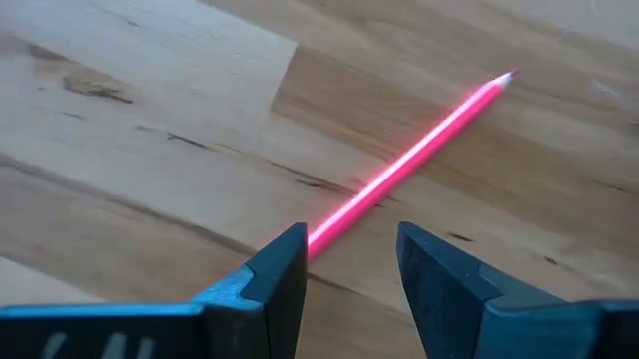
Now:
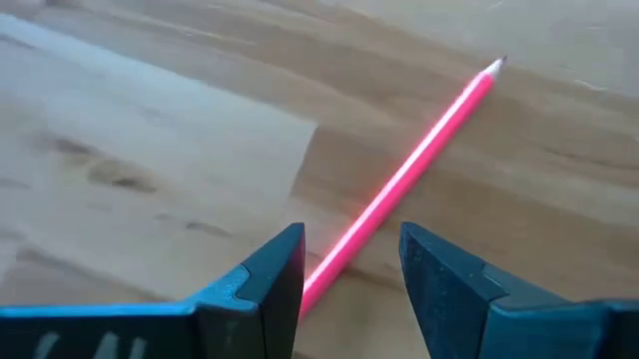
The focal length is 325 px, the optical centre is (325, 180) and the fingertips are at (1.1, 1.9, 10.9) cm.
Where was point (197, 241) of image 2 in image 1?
[174, 153]
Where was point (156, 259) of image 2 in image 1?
[132, 169]
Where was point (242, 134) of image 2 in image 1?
[221, 49]
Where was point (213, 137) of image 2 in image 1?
[191, 51]
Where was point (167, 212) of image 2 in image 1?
[143, 124]
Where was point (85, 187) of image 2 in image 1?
[58, 96]
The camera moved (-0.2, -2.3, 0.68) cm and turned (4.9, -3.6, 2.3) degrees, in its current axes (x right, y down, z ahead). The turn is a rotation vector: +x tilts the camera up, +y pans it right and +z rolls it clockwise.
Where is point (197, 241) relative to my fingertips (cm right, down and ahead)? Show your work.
Match in image 1: (174, 153)
Lens distortion: small
With the camera's turn undone = (174, 153) rotated by (-4.9, 3.6, -2.3) degrees = (198, 187)
Disparity in y = 187 − 241 = -54 px
Pixels from centre = 187 − 180 = 7 px
Depth = (focal length × move down − pixels from centre × move ahead) ÷ disparity = (325 × (-2.3) − 7 × 0.68) ÷ (-54) = (-747.5 − 4.76) ÷ (-54) = -752.26 ÷ (-54) = 13.9 cm
Right of the camera = (x − centre x) × depth ÷ focal length = (197 − 325) × 13.9 ÷ 325 = -5.5 cm
Down from the camera = (y − centre y) × depth ÷ focal length = (241 − 180) × 13.9 ÷ 325 = 2.6 cm
Offset = (right, down, depth) − fingertips = (-5.5, 2.6, 13.9) − (1.1, 1.9, 10.9) = (-6.6, 0.7, 3.0) cm
Between the fingers? no
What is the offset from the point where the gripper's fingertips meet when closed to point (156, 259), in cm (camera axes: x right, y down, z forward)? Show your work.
Match in image 1: (132, 169)
Lens distortion: small
With the camera's turn undone = (132, 169) rotated by (-4.9, 3.6, -2.3) degrees = (159, 204)
Disparity in y = 204 − 259 = -55 px
Pixels from centre = 204 − 180 = 24 px
Depth = (focal length × move down − pixels from centre × move ahead) ÷ disparity = (325 × (-2.3) − 24 × 0.68) ÷ (-55) = (-747.5 − 16.32) ÷ (-55) = -763.82 ÷ (-55) = 13.9 cm
Right of the camera = (x − centre x) × depth ÷ focal length = (156 − 325) × 13.9 ÷ 325 = -7.2 cm
Down from the camera = (y − centre y) × depth ÷ focal length = (259 − 180) × 13.9 ÷ 325 = 3.4 cm
Offset = (right, down, depth) − fingertips = (-7.2, 3.4, 13.9) − (1.1, 1.9, 10.9) = (-8.3, 1.5, 3.0) cm
Between the fingers? no
